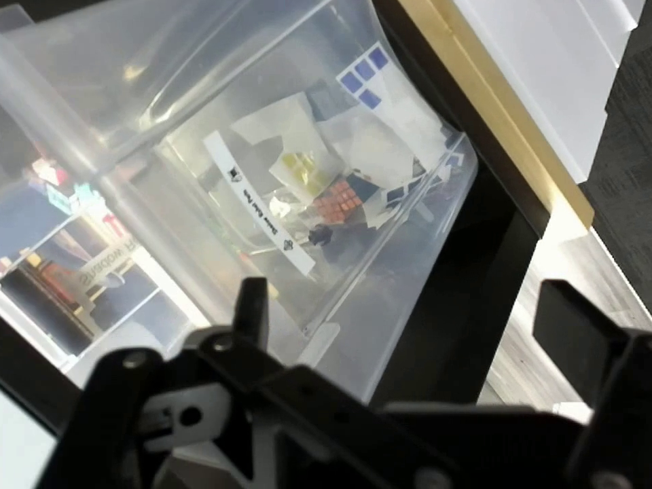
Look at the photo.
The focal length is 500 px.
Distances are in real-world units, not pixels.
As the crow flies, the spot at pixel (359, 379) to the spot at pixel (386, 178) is 152 mm.
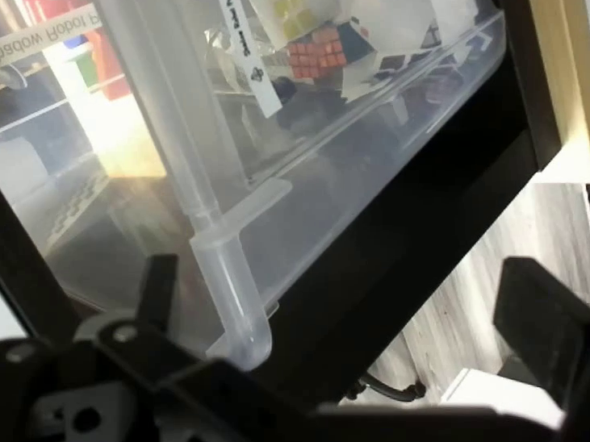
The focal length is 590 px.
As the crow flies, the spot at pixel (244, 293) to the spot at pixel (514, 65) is 284 mm.
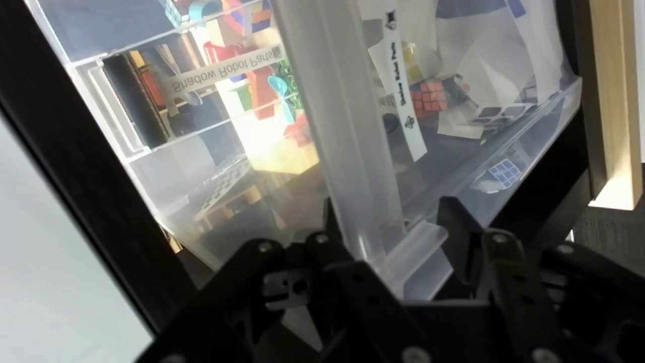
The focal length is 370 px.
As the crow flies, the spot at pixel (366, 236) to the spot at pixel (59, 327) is 99 mm.
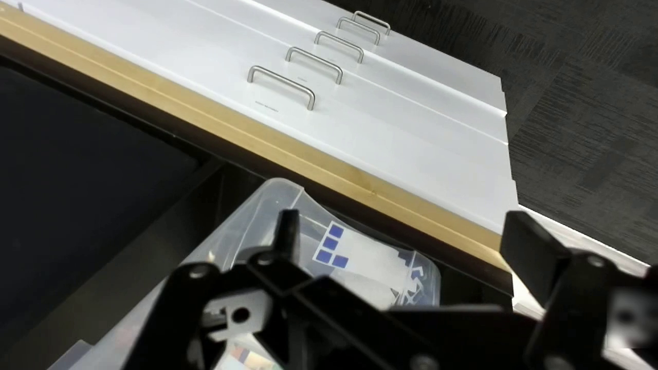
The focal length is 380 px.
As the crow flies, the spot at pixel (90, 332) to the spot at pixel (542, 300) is 383 mm.
